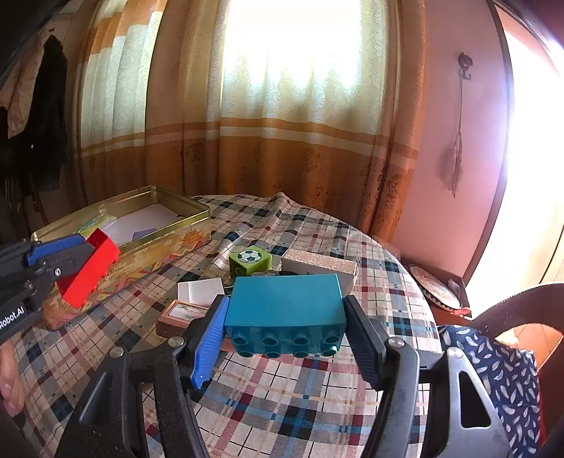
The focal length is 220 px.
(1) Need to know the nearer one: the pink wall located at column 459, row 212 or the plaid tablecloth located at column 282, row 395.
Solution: The plaid tablecloth.
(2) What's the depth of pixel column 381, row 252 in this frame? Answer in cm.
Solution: About 31.0cm.
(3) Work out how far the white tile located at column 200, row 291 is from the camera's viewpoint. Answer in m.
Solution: About 0.197m.
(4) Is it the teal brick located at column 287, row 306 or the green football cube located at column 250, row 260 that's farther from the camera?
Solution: The green football cube.
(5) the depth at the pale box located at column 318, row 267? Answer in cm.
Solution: About 21.3cm.
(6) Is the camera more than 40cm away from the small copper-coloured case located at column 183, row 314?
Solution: No.
